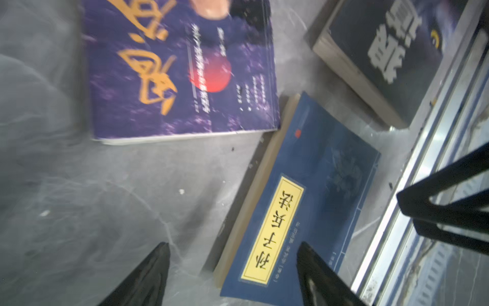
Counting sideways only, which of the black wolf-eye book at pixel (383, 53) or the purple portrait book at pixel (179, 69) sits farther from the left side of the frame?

the black wolf-eye book

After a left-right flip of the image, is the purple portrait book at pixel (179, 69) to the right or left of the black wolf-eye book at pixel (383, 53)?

right

